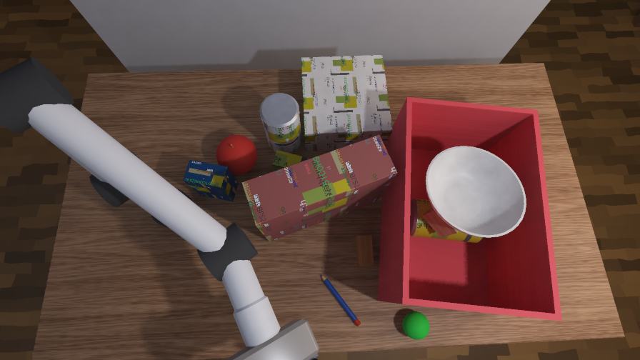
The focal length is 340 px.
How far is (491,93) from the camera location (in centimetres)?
72.5

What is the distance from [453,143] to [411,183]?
0.11m

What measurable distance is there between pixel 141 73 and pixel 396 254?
0.64 meters

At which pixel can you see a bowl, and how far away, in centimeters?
[475,192], 52.7 centimeters

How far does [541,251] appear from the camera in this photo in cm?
46.5

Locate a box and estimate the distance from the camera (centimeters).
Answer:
[319,188], 48.0 centimeters

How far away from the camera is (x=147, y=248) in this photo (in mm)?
608

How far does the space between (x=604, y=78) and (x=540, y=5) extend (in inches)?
52.08

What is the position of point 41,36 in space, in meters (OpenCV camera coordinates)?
(-1.387, -0.714, 1.695)

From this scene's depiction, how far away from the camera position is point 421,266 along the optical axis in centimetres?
60.5

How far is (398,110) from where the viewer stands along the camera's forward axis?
0.71 m

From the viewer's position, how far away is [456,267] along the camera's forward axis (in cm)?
60.6

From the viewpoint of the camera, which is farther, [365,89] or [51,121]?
[365,89]

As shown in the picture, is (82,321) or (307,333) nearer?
(307,333)

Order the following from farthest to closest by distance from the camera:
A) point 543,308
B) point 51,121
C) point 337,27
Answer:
point 337,27 > point 543,308 > point 51,121

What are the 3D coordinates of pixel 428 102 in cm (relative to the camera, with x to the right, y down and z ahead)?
(16.6, -11.8, 51.9)

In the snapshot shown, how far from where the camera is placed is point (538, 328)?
580 millimetres

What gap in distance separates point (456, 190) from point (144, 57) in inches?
31.53

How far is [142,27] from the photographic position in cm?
76.3
